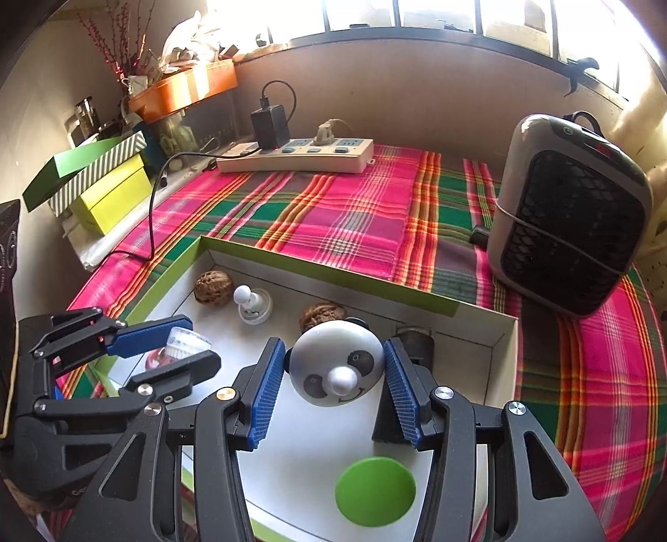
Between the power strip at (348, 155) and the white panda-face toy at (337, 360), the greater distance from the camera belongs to the power strip.
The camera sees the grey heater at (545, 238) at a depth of 12cm.
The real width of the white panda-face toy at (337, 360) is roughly 4cm.
